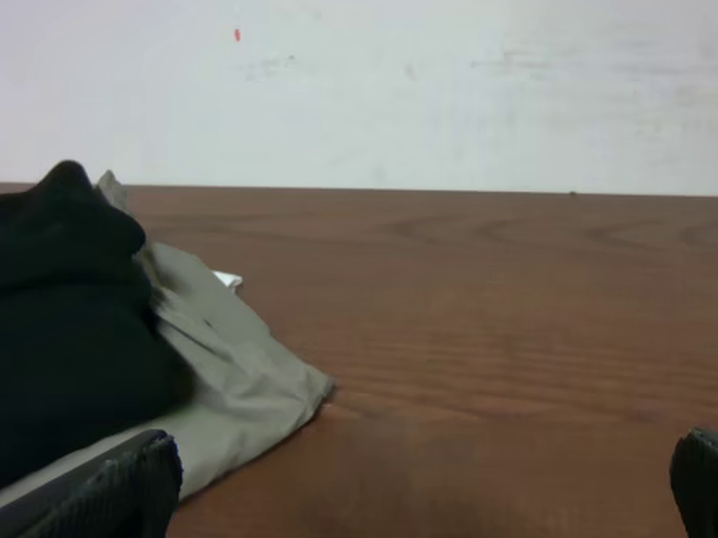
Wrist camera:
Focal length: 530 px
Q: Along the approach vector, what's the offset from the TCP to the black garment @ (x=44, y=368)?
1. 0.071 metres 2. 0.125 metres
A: 2.
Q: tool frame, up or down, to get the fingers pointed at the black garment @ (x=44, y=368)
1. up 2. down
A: 2.
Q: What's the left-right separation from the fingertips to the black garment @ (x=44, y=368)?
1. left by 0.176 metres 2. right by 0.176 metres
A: 1.
